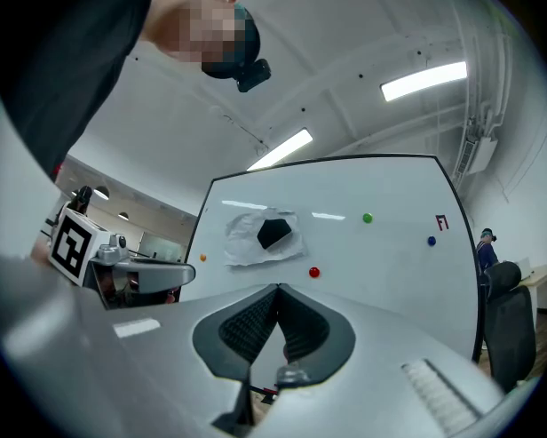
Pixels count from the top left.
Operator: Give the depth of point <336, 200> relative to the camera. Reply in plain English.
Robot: In this image, the depth of point <336, 200> is roughly 0.4 m.
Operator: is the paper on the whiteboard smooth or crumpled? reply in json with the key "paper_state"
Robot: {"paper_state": "crumpled"}
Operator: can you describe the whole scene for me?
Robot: a grey gripper with black ridged fingertips points toward a big whiteboard that has a few coloured round magnets and a sheet of white paper with a dark shape on it. someone in dark clothes and a cap leans in at the top left, and another person is off to the right near a black office chair. the room has a white ceiling with long bright lights.
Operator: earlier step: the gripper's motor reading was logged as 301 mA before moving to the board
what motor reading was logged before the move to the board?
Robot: the logged motor reading was 301 mA.
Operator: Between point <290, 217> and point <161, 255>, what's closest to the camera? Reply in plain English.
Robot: Weighing point <290, 217> against point <161, 255> for camera distance, the nearer is point <290, 217>.
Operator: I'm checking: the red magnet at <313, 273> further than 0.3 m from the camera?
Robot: yes
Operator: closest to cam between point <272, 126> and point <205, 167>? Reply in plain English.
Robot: Of point <272, 126> and point <205, 167>, the lower depth value goes to point <272, 126>.
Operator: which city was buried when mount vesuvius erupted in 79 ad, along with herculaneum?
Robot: pompeii was buried in that eruption.
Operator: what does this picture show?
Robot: it's a wide-angle view from a gripper facing a whiteboard with colourful magnets and a piece of paper on it, with a couple of people around the room.
